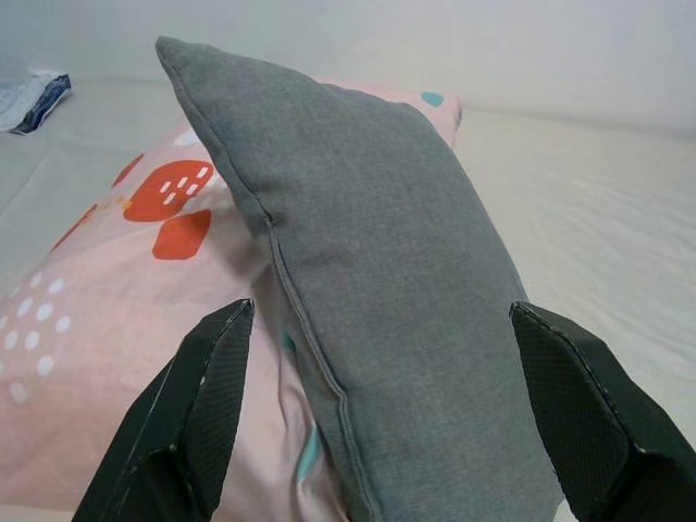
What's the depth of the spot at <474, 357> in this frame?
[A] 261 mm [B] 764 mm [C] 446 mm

[A]

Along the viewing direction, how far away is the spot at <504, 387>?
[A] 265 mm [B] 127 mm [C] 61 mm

[A]

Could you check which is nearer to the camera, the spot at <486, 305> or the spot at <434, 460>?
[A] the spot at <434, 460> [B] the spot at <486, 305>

[A]

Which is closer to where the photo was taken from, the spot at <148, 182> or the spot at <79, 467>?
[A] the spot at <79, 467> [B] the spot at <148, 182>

[A]

